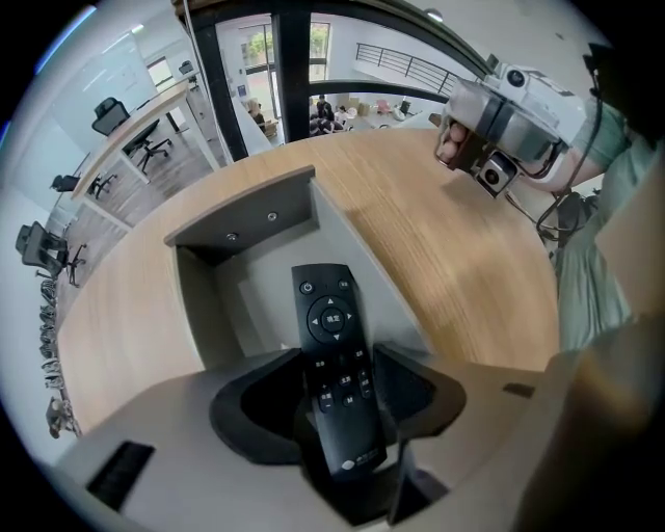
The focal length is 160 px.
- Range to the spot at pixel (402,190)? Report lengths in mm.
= 204
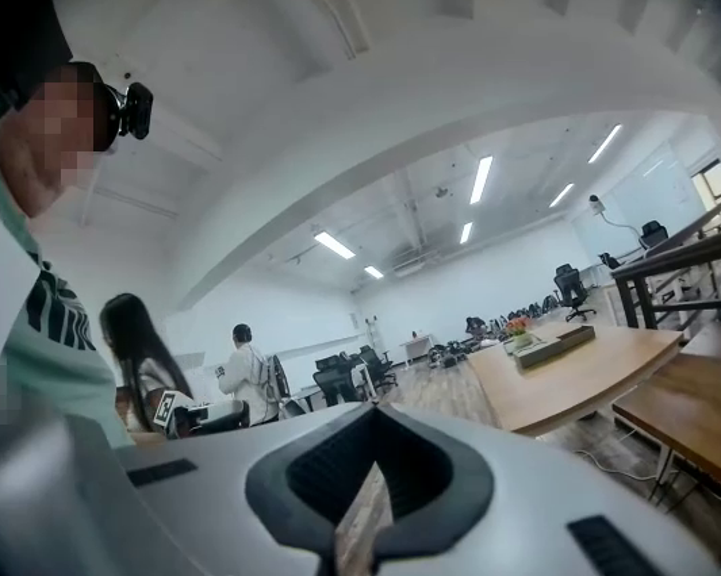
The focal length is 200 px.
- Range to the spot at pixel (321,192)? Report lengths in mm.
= 1266
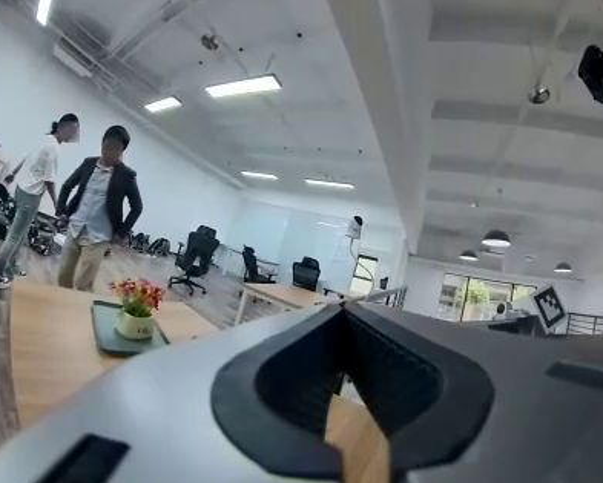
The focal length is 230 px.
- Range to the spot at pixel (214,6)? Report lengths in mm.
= 1916
